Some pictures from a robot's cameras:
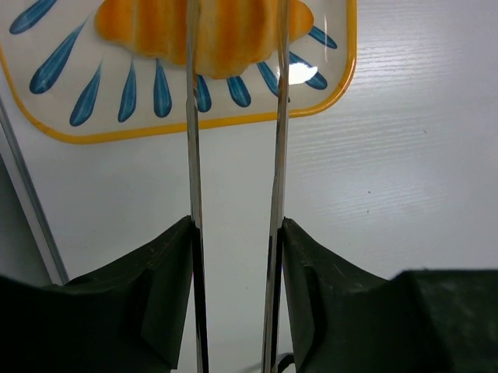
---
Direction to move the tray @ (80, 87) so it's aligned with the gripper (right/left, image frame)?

right

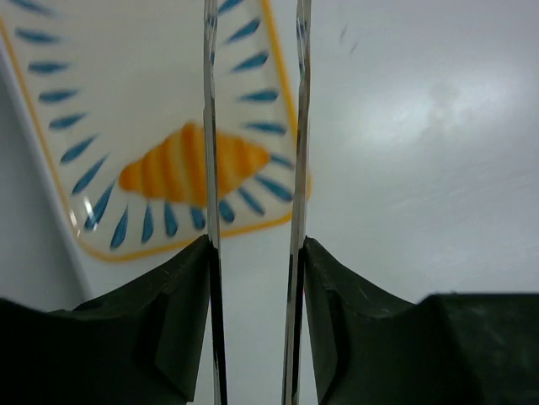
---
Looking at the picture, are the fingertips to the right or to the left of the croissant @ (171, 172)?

right

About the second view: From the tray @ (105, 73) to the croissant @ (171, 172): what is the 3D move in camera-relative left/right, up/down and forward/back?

right: 7.9 centimetres, then down: 10.6 centimetres, then back: 3.3 centimetres

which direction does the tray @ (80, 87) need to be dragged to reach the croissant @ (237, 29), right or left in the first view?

right

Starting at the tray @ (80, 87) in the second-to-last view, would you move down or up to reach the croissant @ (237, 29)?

up

